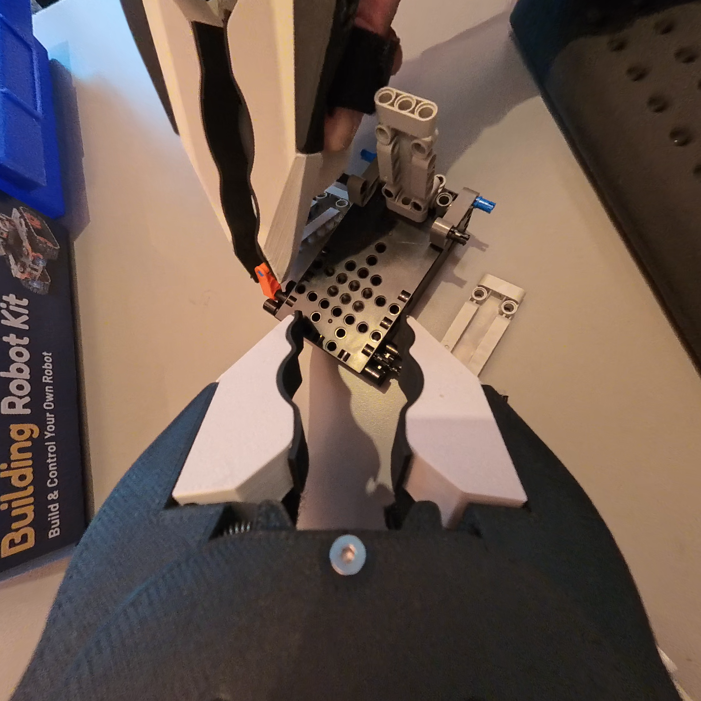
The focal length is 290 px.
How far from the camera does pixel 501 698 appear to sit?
36 mm

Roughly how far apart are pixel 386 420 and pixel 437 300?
0.073 m

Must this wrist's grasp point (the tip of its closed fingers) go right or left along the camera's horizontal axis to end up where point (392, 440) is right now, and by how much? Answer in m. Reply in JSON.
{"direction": "right", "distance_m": 0.022}

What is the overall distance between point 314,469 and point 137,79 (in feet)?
1.130

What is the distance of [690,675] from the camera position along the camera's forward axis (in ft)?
0.387

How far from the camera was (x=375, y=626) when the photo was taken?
4.2cm

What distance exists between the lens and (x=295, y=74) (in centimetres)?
8.8

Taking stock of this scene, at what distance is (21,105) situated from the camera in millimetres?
203

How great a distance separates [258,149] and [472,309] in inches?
4.75

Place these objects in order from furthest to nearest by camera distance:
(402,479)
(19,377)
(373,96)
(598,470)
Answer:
(19,377), (598,470), (373,96), (402,479)

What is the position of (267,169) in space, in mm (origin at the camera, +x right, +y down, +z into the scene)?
(-31, -67, 109)

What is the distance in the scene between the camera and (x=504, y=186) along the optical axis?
17.2 cm

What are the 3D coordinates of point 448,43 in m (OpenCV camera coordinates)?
(0.066, -0.206, 0.197)

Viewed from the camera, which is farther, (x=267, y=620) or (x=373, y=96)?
(x=373, y=96)

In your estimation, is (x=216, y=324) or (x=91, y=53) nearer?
(x=216, y=324)

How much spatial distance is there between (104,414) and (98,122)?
0.243 meters

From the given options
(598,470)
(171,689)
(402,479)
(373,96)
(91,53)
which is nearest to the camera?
(171,689)

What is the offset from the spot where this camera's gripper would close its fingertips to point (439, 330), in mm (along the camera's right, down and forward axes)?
(49, 4, 12)

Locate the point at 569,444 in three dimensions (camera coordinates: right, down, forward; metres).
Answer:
(0.105, 0.045, 0.141)

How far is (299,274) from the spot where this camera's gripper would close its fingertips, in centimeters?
4.1

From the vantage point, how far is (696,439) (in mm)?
133

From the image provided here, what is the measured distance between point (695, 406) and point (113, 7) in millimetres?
528

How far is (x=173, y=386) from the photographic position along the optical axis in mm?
186

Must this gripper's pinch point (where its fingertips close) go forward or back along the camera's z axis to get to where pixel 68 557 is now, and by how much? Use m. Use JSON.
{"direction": "forward", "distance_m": 0.025}

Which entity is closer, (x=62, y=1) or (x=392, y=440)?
(x=392, y=440)

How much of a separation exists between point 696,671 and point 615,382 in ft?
0.382

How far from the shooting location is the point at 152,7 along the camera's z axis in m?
0.099
